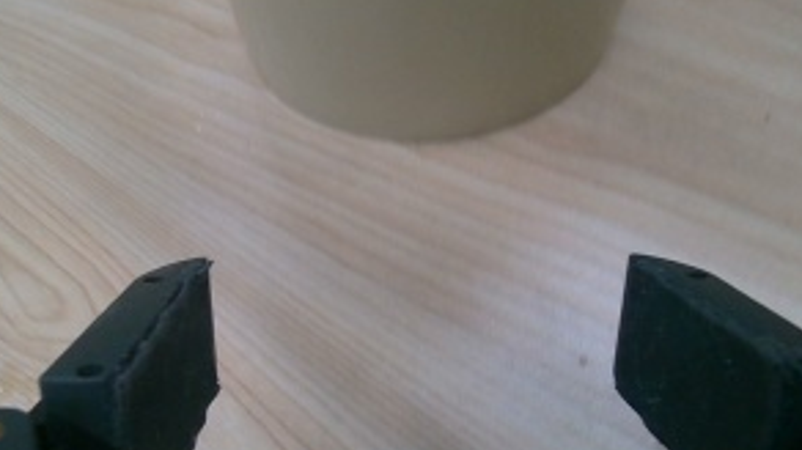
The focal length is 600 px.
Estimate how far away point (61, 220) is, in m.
0.18
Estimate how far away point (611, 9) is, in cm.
17.6
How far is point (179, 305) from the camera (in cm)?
8.4
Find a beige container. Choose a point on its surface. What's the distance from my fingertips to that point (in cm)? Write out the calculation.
Where the fingertips would meet: at (410, 295), depth ≈ 11.2 cm
Beige container: at (427, 23), depth ≈ 15.1 cm
Forward = object depth − fingertip depth = 15.1 − 11.2 = 3.9 cm
Right of the fingertips ≈ 0.7 cm
Down from the fingertips ≈ -6.6 cm
Total distance = √(forward² + right² + down²) = √(3.9² + 0.7² + (-6.6)²) = 7.7 cm
